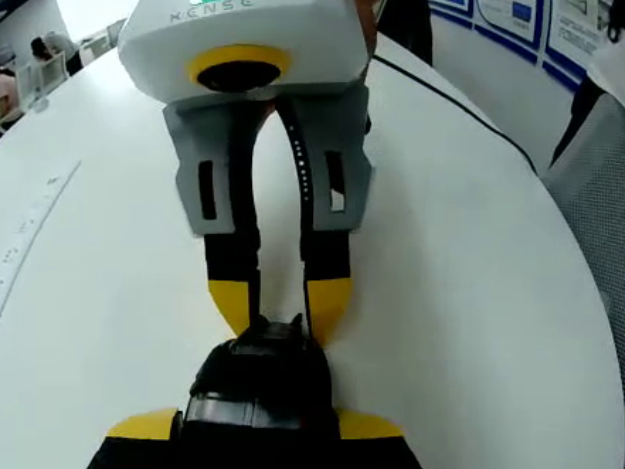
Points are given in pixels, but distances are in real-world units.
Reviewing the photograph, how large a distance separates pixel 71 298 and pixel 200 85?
20.6 cm

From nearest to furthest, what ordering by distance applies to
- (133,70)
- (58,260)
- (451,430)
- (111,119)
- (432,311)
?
(133,70)
(451,430)
(432,311)
(58,260)
(111,119)

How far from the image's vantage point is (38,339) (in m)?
0.151

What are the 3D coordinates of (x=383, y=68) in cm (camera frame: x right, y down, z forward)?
(13.7, -30.0, 47.5)

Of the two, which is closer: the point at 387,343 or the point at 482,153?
the point at 387,343

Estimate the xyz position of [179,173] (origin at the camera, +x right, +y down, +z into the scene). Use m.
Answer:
(-0.061, -0.030, 0.129)

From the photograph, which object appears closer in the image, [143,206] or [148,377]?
[148,377]

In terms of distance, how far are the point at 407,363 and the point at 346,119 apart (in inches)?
5.20

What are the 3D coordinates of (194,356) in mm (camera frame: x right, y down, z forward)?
(-68, 71, 156)

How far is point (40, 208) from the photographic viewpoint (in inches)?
10.03

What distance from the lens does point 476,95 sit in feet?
5.244

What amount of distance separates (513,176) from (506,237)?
0.350 feet

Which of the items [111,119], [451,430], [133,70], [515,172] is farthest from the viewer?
[111,119]

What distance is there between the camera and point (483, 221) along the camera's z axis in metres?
0.229

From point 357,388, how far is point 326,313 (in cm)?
4.7

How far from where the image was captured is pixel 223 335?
166 mm

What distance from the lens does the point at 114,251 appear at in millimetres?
208

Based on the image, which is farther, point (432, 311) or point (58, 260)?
point (58, 260)

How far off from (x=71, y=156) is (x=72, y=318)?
0.986 ft

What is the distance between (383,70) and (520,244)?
39.2 centimetres

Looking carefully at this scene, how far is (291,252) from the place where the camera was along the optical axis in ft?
0.676

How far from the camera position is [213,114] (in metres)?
0.121

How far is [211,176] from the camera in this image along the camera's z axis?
5.21 inches
